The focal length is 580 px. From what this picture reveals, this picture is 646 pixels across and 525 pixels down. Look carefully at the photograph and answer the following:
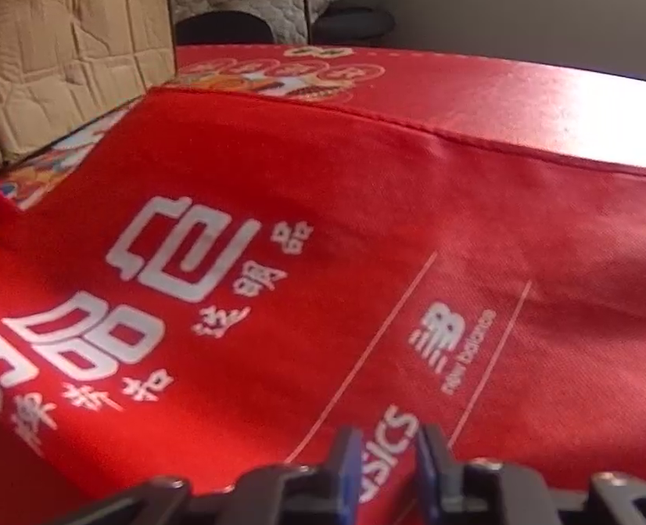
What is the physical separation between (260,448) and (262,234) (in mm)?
120

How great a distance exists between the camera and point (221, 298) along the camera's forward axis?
236 mm

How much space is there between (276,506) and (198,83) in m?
0.65

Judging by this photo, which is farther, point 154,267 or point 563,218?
point 154,267

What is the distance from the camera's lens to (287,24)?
1181mm

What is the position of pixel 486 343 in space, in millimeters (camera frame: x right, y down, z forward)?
(55, 27, 187)

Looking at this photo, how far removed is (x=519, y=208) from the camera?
22.0 centimetres

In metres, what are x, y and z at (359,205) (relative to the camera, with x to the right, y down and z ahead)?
(0.016, -0.026, 0.259)

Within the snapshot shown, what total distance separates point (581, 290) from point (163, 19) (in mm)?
618

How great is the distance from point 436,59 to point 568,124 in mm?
274

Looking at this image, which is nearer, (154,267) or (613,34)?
(154,267)

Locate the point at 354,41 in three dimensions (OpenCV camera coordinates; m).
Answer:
(0.068, -0.540, 1.347)

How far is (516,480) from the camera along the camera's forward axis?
0.09 meters

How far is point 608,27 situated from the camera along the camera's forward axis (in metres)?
1.18

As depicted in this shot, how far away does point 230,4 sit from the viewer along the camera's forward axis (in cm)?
117.2

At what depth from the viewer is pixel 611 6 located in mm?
1154

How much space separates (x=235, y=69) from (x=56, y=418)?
0.61 metres

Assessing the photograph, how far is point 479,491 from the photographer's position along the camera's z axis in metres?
0.09

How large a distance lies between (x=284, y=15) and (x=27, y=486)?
118.1 centimetres

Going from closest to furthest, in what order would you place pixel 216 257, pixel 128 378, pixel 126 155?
pixel 128 378 → pixel 216 257 → pixel 126 155

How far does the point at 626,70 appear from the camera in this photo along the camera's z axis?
3.937ft

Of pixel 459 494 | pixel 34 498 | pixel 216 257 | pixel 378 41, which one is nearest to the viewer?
pixel 459 494

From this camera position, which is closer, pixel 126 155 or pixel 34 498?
pixel 34 498
